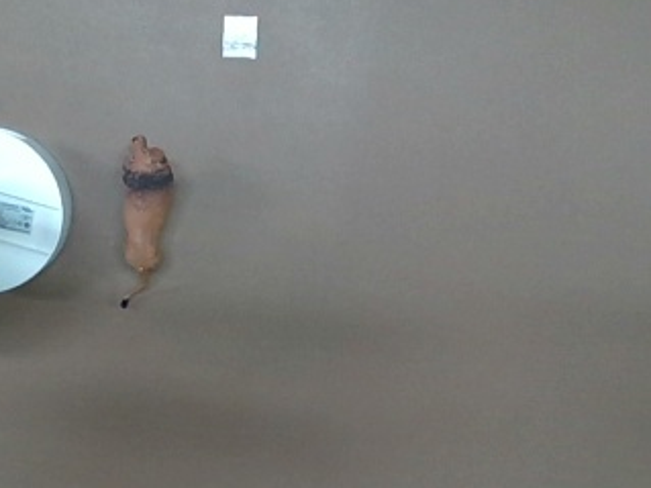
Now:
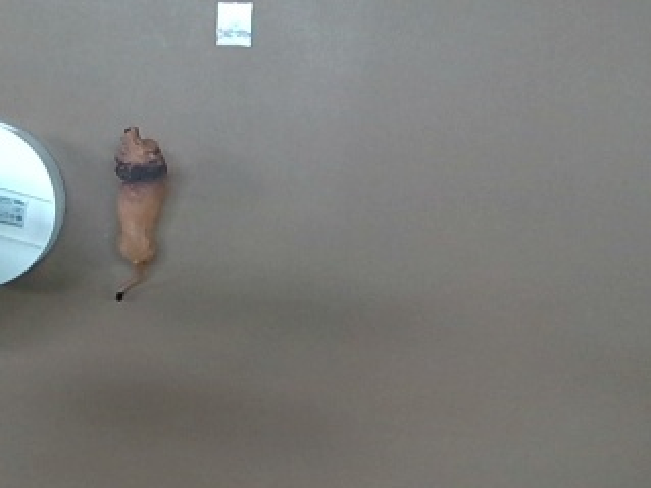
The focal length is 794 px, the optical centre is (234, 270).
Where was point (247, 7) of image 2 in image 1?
[253, 20]
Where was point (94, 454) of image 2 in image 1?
[97, 460]
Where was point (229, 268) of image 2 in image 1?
[233, 276]
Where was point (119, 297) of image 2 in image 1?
[124, 304]
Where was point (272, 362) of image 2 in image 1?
[274, 370]
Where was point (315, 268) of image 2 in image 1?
[317, 277]
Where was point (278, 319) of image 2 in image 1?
[280, 327]
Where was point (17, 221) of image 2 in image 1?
[24, 228]
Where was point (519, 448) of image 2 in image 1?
[517, 456]
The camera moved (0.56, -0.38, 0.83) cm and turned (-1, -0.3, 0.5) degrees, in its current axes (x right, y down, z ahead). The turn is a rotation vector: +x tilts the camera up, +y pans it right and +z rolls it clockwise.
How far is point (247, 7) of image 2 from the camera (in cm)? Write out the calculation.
Same point in image 1: (253, 20)
Lens distortion: small
With the camera's turn undone = (253, 20) rotated by (1, 0.3, -0.5) degrees = (255, 4)
Parallax in x = 255 - 247 = 8 px, too small to triangulate
Depth by eye: about 55.6 cm
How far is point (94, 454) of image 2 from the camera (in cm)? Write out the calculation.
Same point in image 1: (97, 460)
Lens distortion: small
With the camera's turn undone = (97, 460) rotated by (1, 0.3, -0.5) degrees = (103, 446)
Parallax in x = 103 - 94 = 9 px, too small to triangulate
Depth by eye: about 61.4 cm
